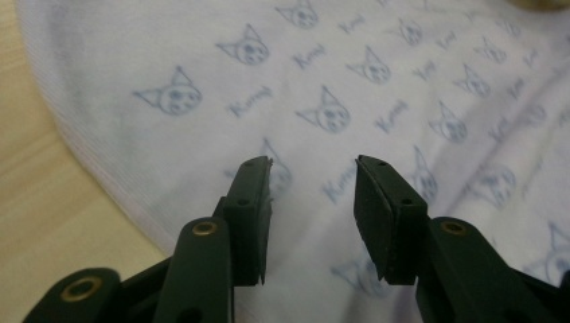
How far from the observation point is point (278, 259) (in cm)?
12.1

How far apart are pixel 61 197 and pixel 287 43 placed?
0.144 metres

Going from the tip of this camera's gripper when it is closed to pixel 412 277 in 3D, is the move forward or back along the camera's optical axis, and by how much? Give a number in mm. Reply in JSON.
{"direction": "back", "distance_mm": 38}

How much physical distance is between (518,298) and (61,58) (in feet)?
0.624

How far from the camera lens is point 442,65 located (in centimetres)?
21.2

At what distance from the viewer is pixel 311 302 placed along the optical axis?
11.6 cm

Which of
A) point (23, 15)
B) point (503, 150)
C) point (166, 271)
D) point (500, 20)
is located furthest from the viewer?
point (500, 20)

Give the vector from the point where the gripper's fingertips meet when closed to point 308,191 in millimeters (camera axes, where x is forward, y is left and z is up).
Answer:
(25, -1, -7)

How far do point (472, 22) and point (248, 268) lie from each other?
0.954 feet

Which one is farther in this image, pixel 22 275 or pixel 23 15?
pixel 23 15

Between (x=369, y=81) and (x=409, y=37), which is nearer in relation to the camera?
(x=369, y=81)

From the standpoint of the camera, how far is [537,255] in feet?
0.497

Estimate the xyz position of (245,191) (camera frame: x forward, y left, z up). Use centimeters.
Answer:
(8.0, 1.1, -0.8)

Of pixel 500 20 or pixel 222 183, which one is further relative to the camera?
pixel 500 20

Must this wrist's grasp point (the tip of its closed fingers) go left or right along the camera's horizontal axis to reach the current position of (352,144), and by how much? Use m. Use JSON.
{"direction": "right", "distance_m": 0.027}

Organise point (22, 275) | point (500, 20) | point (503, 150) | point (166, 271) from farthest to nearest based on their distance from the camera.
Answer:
point (500, 20)
point (503, 150)
point (22, 275)
point (166, 271)

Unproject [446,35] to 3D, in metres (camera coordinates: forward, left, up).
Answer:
(0.234, -0.131, 0.102)

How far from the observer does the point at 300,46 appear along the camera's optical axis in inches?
7.30

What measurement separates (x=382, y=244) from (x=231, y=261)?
0.132 feet

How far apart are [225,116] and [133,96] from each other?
0.045 meters

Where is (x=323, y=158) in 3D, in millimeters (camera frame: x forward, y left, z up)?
(150, -19, 2)

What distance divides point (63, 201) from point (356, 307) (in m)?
0.124

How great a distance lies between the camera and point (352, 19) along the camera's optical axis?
0.700ft

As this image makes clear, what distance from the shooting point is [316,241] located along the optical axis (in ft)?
0.421

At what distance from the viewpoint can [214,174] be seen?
13.2 centimetres

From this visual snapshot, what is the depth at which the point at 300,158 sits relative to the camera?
0.146 m

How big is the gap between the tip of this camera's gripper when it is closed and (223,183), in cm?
4.1
